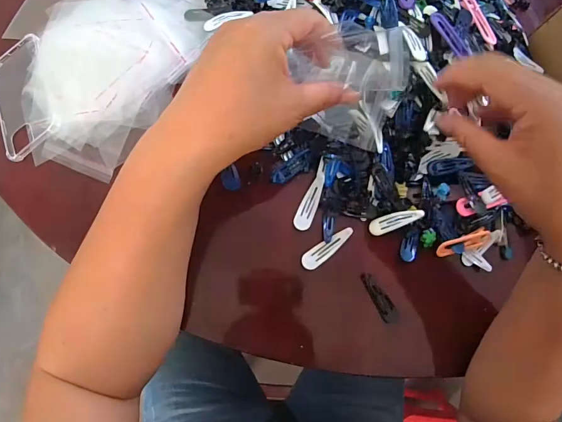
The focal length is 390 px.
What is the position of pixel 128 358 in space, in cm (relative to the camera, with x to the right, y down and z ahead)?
(-10.3, 10.0, 23.5)

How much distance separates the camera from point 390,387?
1.707 feet

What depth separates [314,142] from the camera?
12.42 inches

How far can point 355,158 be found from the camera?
1.028ft

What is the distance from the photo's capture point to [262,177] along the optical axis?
317 mm

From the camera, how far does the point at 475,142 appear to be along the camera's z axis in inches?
8.00

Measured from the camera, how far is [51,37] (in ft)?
1.017

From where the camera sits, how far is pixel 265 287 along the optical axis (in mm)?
299

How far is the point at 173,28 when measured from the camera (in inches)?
12.67

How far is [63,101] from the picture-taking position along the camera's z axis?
29.9 centimetres
